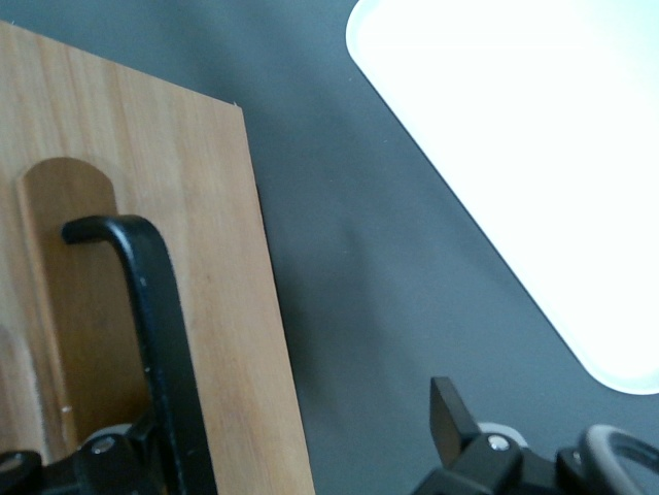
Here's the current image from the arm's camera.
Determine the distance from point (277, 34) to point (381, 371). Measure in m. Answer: 0.347 metres.
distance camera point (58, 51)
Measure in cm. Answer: 15.3 centimetres.
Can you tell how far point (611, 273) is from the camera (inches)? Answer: 11.4 inches.
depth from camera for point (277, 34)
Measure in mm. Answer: 390 millimetres.
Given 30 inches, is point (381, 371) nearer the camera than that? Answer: Yes.
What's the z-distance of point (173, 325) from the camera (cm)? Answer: 11.5 centimetres.
